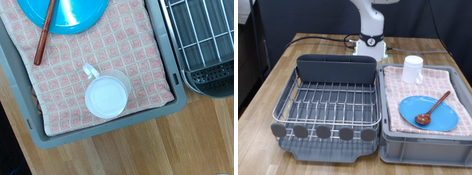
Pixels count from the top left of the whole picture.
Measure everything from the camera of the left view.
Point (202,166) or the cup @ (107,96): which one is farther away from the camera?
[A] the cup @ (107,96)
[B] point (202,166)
[B] point (202,166)
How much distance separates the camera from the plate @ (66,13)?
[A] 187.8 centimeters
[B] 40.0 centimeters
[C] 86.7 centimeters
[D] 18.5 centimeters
[B] 40.0 centimeters
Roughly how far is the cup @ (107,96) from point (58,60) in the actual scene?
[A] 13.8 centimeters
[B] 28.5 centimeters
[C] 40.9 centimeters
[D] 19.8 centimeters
[A] 13.8 centimeters
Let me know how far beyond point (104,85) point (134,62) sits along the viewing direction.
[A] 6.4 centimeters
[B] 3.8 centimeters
[A] 6.4 centimeters
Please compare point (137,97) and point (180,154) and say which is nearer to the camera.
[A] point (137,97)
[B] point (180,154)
[A] point (137,97)
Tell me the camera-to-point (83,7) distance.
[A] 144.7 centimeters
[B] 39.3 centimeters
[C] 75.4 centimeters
[B] 39.3 centimeters
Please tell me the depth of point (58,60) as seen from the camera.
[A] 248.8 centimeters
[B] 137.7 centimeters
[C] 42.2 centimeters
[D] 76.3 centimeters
[C] 42.2 centimeters
